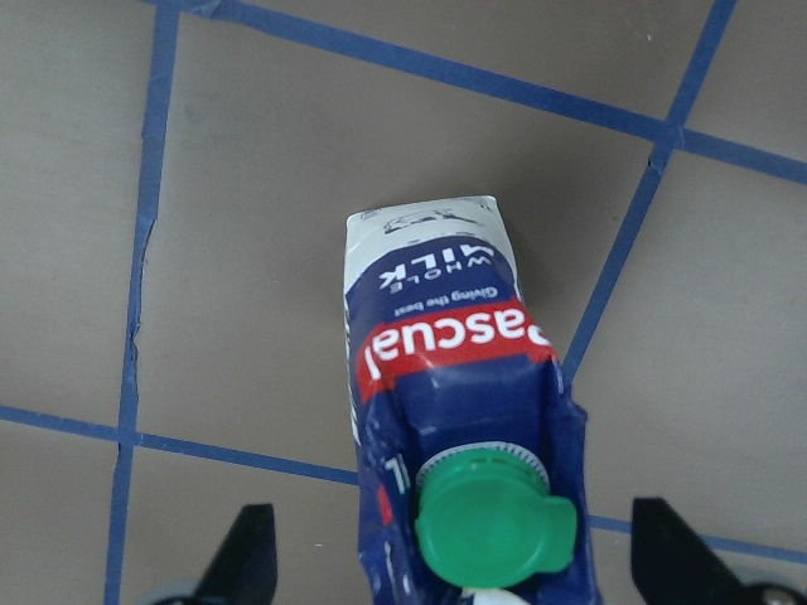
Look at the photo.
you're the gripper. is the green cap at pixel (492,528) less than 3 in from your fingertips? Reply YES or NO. YES
